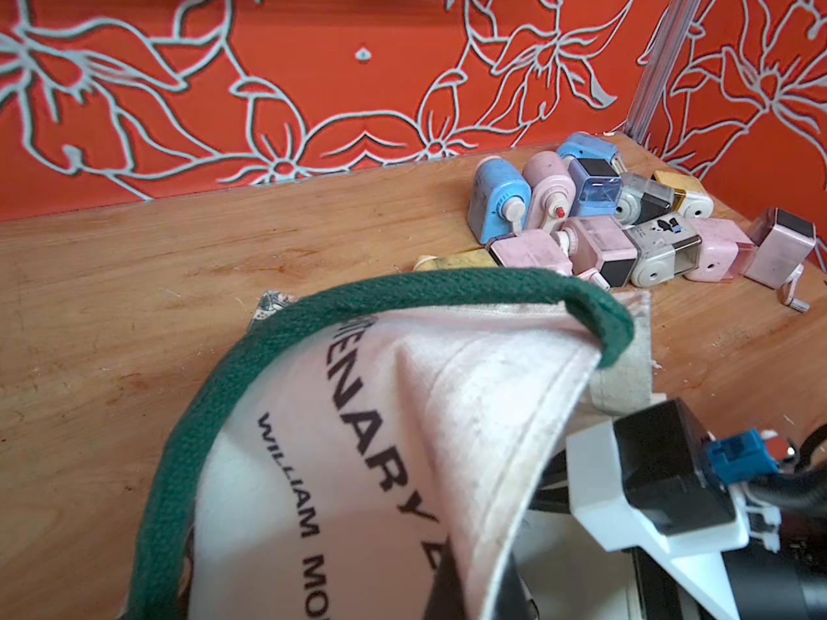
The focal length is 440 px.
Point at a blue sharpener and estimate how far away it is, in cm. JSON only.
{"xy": [503, 191], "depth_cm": 49.7}
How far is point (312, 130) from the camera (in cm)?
57.1
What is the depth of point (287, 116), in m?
0.546
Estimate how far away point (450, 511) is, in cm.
8.3
